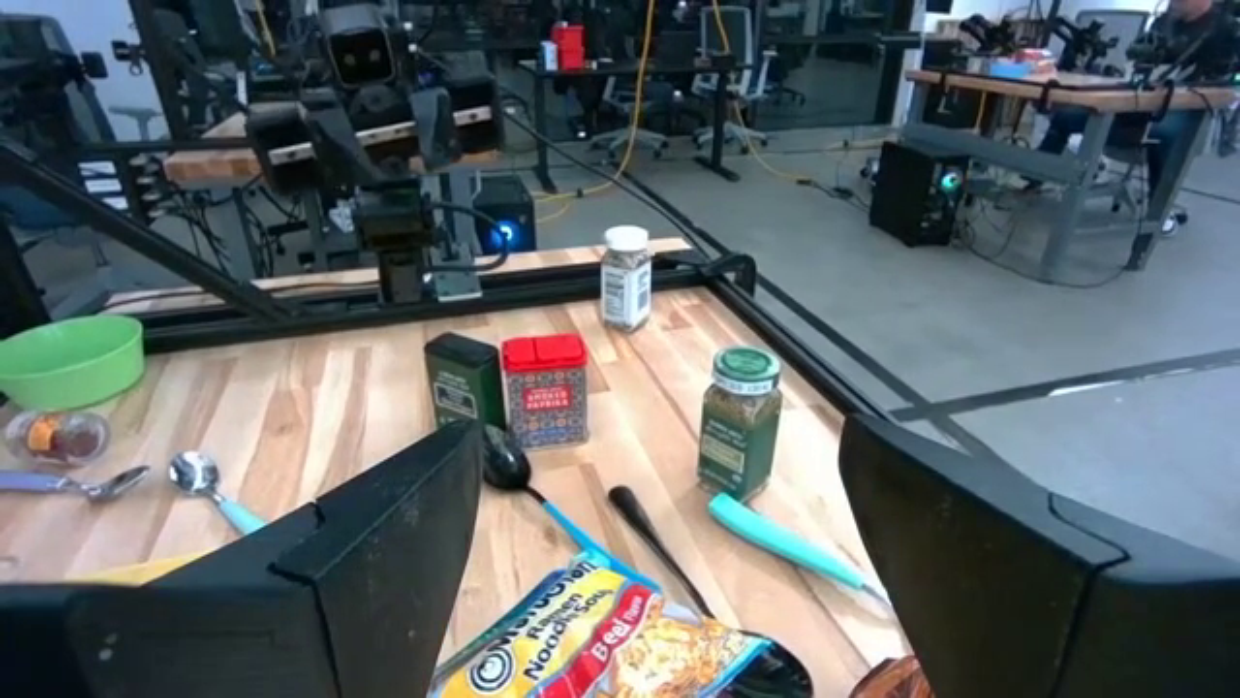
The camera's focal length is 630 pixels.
(1) For someone standing across from the camera and looking straight back at it, is the small spice jar located at (545, 359) to the left or right of the green-lidded jar located at (743, 404)?
Solution: Right
(2) Hauling the small spice jar located at (545, 359) over to the green-lidded jar located at (743, 404), which side of the small spice jar located at (545, 359) is the leading side, left or right?
Solution: Right
(3) Picture a shutter sliding down over the image from the top. Which gets covered first: the green-lidded jar located at (743, 404) or the packet located at (591, 638)?
Solution: The green-lidded jar
(4) Suppose a depth-based mist overlay is applied to the picture. Which of the packet located at (591, 638) or the small spice jar located at (545, 359) would be hidden less by the mist?
Solution: The packet
(5) Would a student be correct in claiming the camera is closer to the small spice jar located at (545, 359) than to the packet located at (591, 638)?
Solution: No
